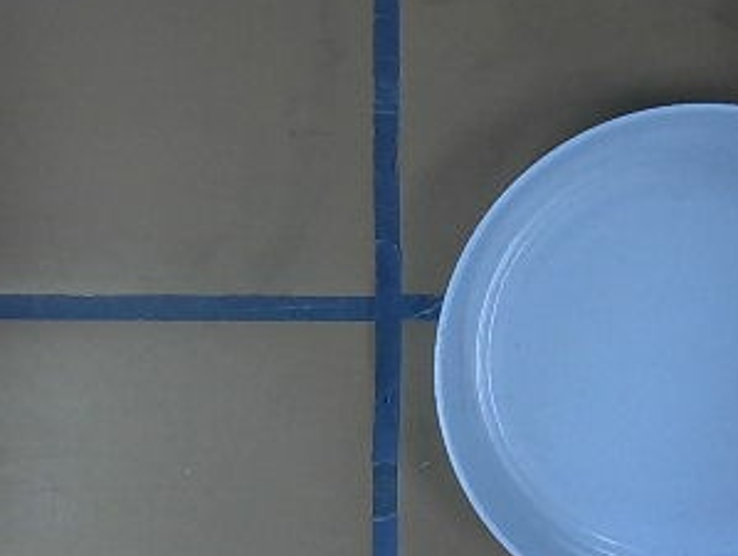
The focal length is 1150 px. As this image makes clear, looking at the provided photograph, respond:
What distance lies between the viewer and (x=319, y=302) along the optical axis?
457 millimetres

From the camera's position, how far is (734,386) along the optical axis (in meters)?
0.455

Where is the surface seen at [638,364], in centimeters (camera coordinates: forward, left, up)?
(45.4, -10.7, -3.4)

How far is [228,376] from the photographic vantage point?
0.460 m

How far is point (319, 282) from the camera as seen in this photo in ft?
1.498

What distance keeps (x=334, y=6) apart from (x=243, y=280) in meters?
0.114

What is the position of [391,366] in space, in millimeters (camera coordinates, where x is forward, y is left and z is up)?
(460, -9, -35)

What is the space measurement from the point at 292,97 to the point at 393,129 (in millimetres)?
42

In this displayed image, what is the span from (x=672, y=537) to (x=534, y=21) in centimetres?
21.3

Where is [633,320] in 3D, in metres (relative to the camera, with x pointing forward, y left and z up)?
(0.452, -0.105, -0.017)

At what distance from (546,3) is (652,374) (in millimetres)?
152

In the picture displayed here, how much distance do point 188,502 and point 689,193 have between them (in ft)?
0.766

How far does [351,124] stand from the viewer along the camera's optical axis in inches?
17.70

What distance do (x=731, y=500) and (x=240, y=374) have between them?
20.3 centimetres

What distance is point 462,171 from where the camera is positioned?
0.452m

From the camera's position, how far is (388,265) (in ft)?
1.495

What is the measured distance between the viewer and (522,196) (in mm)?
435

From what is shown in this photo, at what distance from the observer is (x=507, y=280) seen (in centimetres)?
44.6
